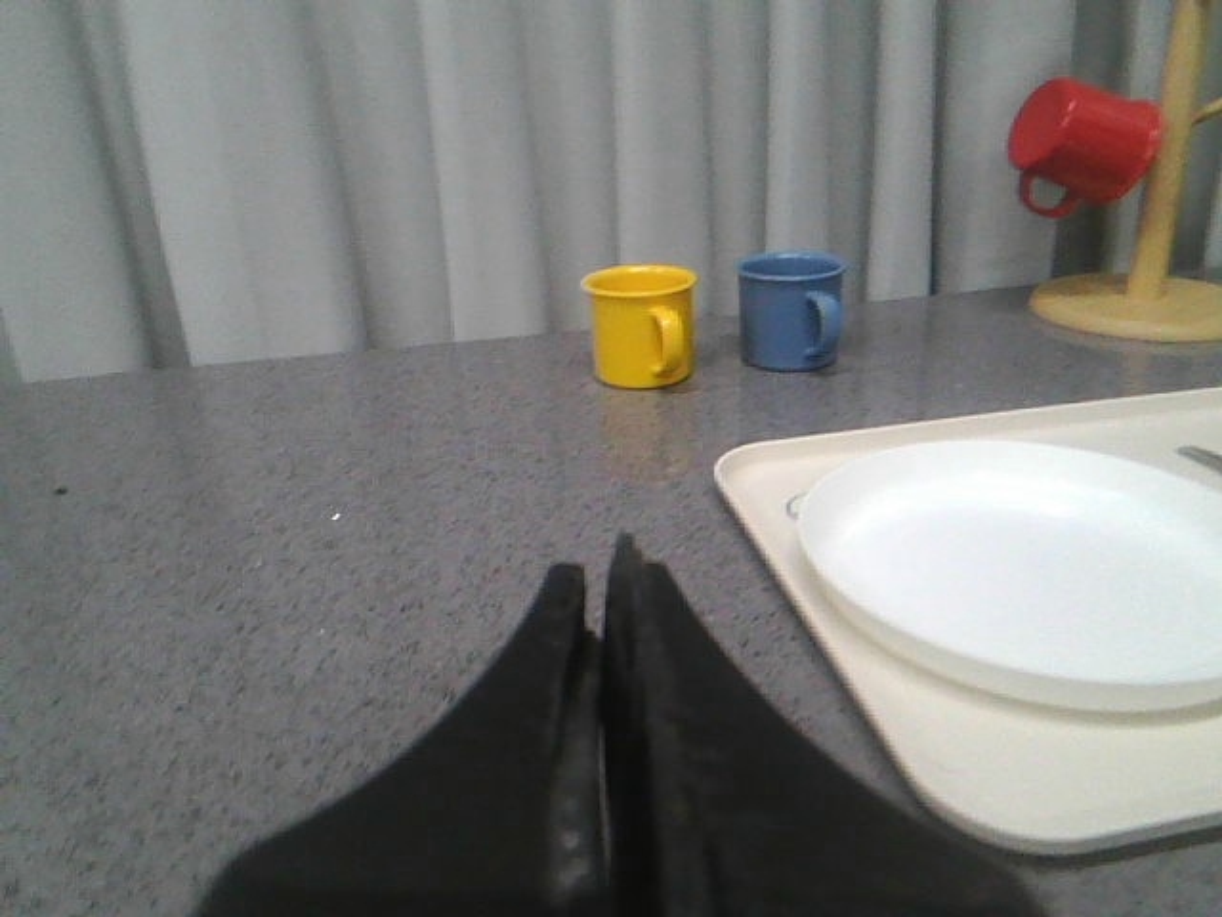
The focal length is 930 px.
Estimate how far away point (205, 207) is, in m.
0.68
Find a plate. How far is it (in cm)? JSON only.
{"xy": [1041, 574], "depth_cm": 38.9}
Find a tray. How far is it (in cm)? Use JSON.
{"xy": [1033, 778], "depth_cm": 28.8}
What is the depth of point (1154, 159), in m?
0.64
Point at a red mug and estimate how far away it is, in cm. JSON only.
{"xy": [1083, 138], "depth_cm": 64.2}
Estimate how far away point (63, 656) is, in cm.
37.7
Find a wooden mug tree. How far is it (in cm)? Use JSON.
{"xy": [1148, 304], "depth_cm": 70.3}
